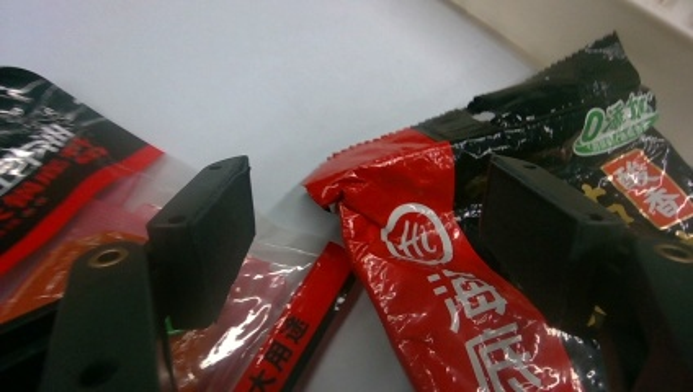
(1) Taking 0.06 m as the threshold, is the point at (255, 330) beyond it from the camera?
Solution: Yes
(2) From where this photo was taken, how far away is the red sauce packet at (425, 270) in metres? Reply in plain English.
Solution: The camera is 0.109 m from the red sauce packet at (425, 270).
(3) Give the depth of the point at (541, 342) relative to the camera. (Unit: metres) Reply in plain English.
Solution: Estimated at 0.099 m.
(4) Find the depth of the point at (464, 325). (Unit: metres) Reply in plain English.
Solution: About 0.099 m.
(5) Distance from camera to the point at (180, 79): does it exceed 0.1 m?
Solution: Yes
